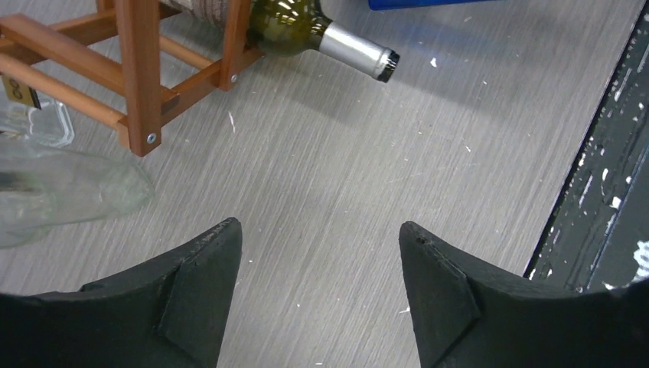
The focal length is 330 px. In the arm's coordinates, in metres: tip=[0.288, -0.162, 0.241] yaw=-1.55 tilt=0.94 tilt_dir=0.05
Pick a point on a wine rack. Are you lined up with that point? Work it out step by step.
Wine rack: at (34, 42)
Where the gripper would land if lowered straight down: (329, 215)
Gap right in the picture ≈ -0.194 m
Gap up in the picture ≈ 0.117 m
Picture right, in the arm's axes = (cos(yaw), sin(yaw)) = (cos(-1.55), sin(-1.55)) = (0.021, -1.000)
Picture up, in the arm's axes = (-sin(yaw), cos(yaw)) = (1.000, 0.021)
Move = gap right × picture right + gap up × picture up = -0.194 × (0.021, -1.000) + 0.117 × (1.000, 0.021) = (0.113, 0.196) m
New position = tip + move = (0.288, -0.162) + (0.113, 0.196) = (0.401, 0.034) m
Distance to move = √(0.113² + 0.196²) = 0.226 m
Lined up (within 0.02 m)? 0.226 ≥ 0.02, so no
